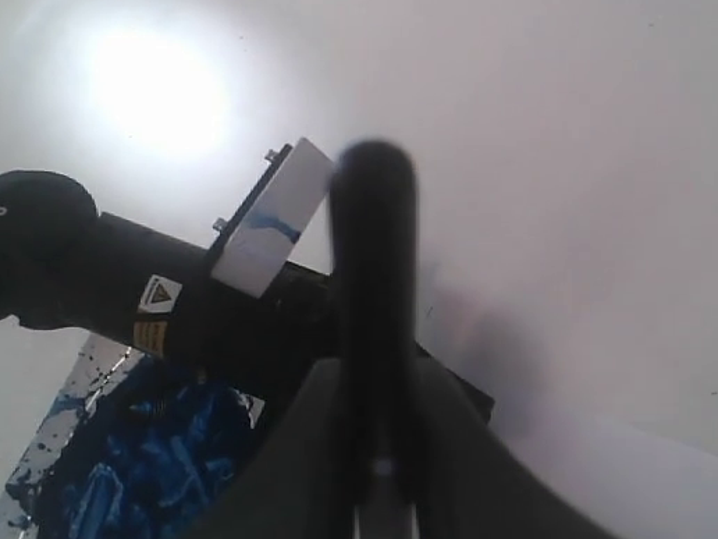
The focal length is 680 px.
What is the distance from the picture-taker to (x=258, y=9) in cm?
62.7

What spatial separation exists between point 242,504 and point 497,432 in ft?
0.866

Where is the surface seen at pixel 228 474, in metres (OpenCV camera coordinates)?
(-0.074, 0.117, 0.403)

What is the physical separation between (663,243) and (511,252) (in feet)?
0.245

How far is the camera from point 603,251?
33.0 centimetres

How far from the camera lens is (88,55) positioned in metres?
0.820

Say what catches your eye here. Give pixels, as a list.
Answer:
- handle (376, 273)

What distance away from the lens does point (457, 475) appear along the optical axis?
8.2 cm

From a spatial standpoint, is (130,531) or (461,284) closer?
(461,284)

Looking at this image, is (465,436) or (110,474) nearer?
(465,436)

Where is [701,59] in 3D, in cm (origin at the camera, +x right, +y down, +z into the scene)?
(17.2, -10.6, 34.0)

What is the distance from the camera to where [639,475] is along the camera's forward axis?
283 millimetres

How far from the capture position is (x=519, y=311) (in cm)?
34.4

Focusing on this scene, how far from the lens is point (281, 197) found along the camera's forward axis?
0.895ft

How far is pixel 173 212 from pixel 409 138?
22.8cm

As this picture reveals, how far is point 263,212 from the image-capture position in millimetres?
265

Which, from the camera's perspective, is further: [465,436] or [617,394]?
[617,394]

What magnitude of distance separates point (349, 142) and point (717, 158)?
0.233 metres
